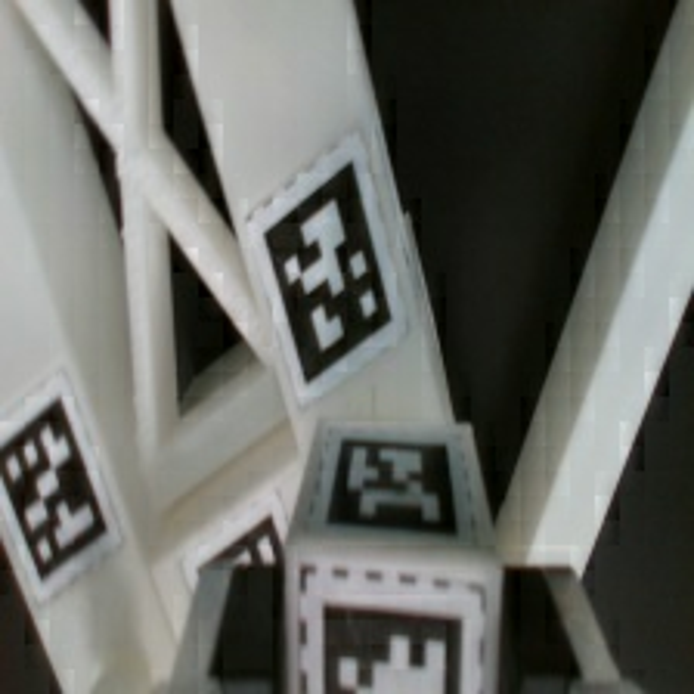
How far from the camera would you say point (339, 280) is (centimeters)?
Depth: 10.2 cm.
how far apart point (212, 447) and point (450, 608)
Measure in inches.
The distance is about 2.9 in.
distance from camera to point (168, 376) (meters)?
About 0.126 m from the camera.
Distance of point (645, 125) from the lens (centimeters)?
It's about 17.7 cm away.
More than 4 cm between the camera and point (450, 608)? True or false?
true
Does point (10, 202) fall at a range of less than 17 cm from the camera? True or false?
true
